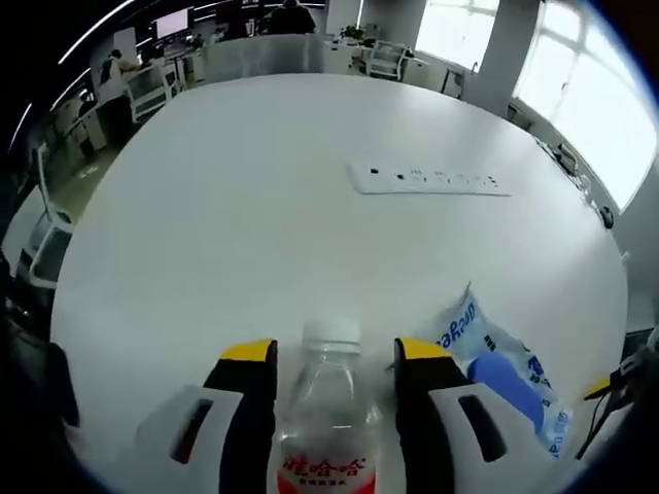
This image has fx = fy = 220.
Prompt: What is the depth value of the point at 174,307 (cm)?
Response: 13.2 centimetres.

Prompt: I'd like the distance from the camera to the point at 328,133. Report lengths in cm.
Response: 28.9 centimetres.

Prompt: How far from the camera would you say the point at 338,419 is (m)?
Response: 0.107 metres.

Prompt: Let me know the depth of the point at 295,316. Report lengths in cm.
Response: 14.5 centimetres.

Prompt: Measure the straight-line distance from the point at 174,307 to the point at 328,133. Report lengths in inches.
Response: 11.4 inches.

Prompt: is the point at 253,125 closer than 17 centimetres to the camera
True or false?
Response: False.

